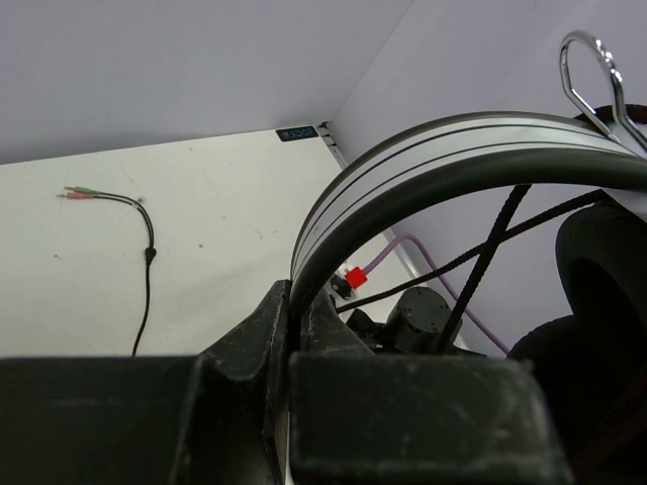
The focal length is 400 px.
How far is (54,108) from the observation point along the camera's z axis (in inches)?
21.98

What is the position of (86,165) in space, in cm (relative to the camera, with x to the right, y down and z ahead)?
(-37.4, -13.2, 64.0)

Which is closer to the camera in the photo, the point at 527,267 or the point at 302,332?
the point at 302,332

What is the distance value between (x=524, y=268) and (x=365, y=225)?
2.454 ft

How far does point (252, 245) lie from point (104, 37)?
1.224ft

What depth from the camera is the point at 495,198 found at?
0.742 meters

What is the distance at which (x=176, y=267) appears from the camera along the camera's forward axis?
0.630m

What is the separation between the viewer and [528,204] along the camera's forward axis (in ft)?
2.307

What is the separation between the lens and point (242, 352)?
0.083 metres

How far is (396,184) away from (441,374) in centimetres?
6.7

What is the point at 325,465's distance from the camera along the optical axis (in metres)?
0.030

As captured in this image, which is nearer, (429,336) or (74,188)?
(429,336)

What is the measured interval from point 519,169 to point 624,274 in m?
0.074

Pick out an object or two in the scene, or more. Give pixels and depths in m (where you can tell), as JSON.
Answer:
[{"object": "headset", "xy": [484, 264]}, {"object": "headband", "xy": [425, 176], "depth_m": 0.092}]

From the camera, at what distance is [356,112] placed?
92.7 cm

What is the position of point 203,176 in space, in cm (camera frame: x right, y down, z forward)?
(-20.8, -13.0, 73.4)

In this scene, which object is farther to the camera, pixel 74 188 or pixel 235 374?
pixel 74 188

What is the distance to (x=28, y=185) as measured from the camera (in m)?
0.584
